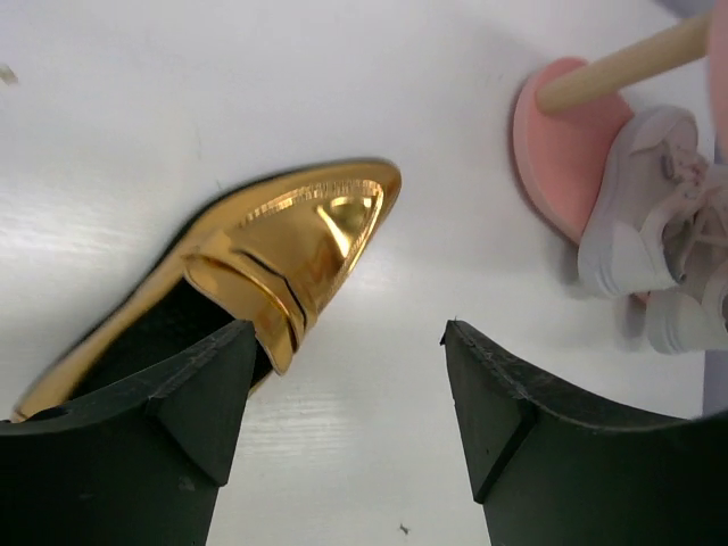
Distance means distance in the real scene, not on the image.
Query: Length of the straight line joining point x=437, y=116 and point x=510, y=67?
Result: 11.3 cm
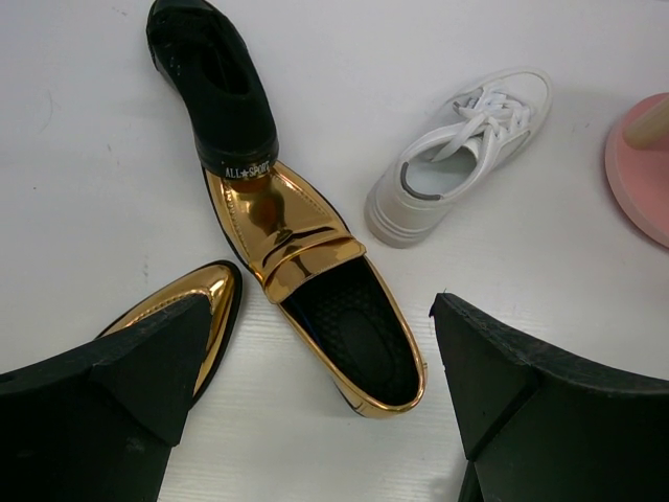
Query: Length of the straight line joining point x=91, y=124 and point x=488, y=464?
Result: 44.7 cm
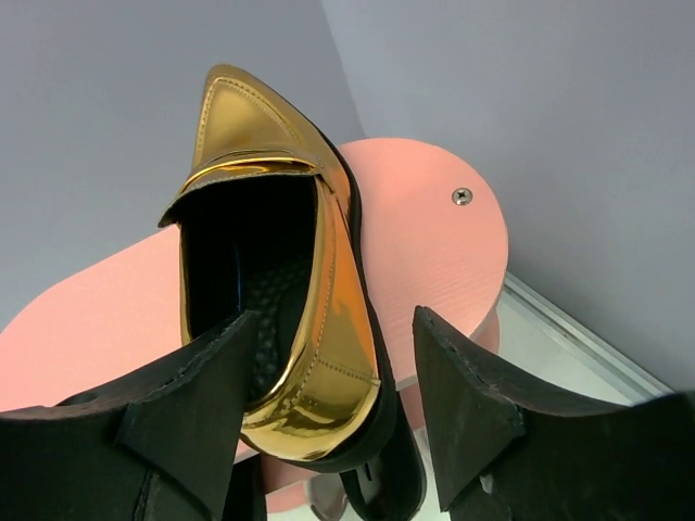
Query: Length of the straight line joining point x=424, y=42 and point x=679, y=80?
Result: 24.3 cm
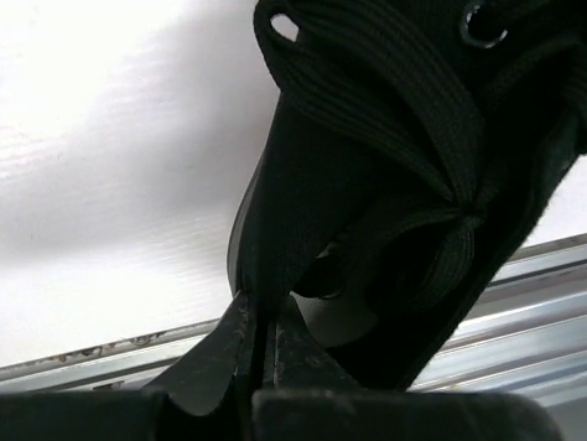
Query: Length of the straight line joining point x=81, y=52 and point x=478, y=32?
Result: 11.5 cm
